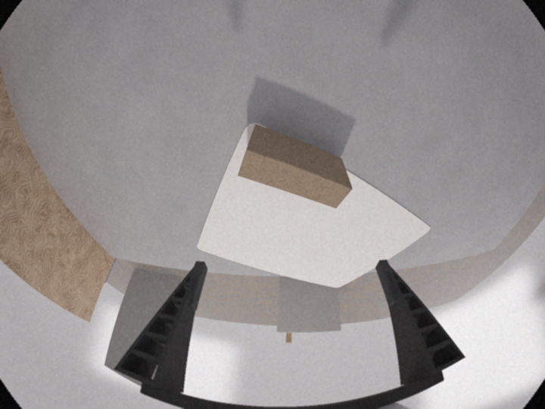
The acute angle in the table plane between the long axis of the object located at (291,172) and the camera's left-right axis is 21°.
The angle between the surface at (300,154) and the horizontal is 90°.
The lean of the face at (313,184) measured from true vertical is 90°.
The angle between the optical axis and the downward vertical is 45°.
